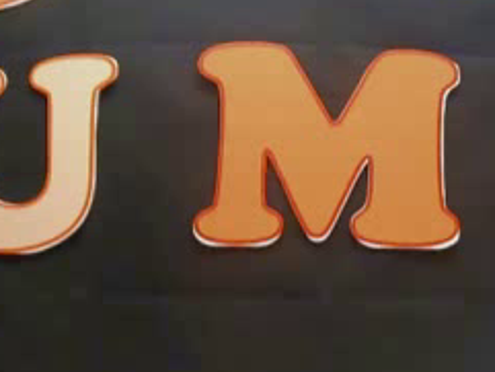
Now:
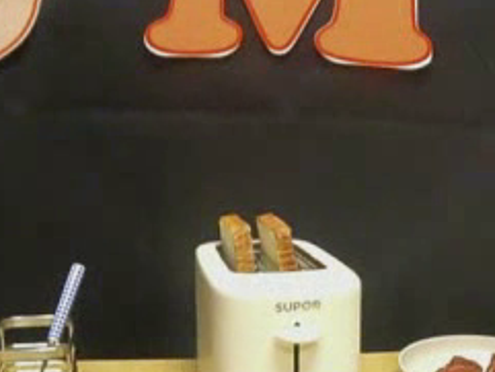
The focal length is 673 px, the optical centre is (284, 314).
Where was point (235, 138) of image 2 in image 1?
[279, 321]
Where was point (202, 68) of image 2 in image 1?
[247, 256]
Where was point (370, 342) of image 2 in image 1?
out of view
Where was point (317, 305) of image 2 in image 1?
out of view
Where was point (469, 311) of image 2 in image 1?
out of view
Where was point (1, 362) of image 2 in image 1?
out of view
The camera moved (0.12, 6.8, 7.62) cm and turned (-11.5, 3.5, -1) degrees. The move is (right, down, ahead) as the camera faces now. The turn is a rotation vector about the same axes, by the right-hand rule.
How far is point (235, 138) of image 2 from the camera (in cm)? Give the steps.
In image 1: (279, 321)
Lens distortion: too large to triangulate
Estimated depth: about 74.1 cm
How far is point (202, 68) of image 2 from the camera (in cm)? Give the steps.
In image 1: (247, 256)
Lens distortion: too large to triangulate
Estimated depth: about 71.0 cm
